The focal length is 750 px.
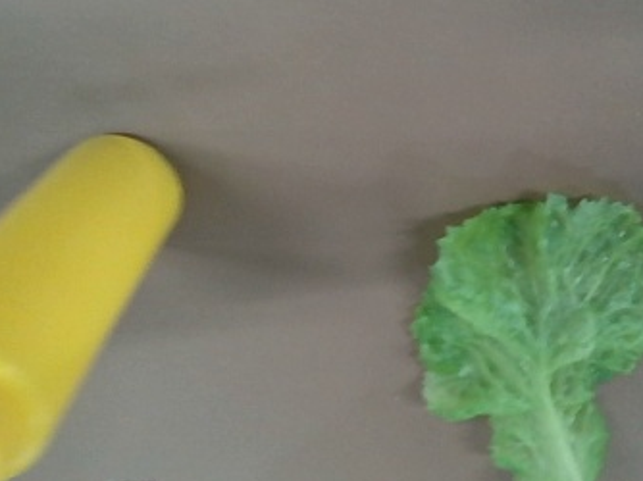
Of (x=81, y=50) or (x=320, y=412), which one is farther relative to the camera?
(x=320, y=412)

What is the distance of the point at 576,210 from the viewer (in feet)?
0.929

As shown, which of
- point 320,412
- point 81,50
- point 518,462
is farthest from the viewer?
point 320,412

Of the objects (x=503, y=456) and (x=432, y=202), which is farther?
(x=503, y=456)

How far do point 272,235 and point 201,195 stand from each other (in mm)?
33

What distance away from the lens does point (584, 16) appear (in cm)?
25.9

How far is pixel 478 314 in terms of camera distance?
0.963ft

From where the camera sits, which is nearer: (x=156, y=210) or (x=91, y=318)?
(x=91, y=318)

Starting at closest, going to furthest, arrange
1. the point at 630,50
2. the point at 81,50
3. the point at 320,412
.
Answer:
the point at 630,50 → the point at 81,50 → the point at 320,412

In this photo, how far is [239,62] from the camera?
281 mm

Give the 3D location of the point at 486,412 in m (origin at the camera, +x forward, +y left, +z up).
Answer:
(0.320, -0.072, -0.076)

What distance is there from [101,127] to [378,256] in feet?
0.392

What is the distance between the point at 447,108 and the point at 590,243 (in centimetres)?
7.9

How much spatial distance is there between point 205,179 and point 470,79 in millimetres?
112

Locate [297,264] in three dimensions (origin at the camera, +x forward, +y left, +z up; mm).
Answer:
(320, 9, -10)

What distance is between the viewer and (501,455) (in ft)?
1.097

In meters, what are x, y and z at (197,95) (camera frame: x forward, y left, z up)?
(0.288, 0.046, 0.055)

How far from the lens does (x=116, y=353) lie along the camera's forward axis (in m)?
0.350

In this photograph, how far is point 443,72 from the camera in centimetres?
27.4

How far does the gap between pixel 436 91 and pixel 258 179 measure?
0.079 metres

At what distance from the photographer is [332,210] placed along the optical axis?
306 millimetres

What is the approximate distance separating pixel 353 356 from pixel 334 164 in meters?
0.094

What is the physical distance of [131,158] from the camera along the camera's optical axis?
0.284 m
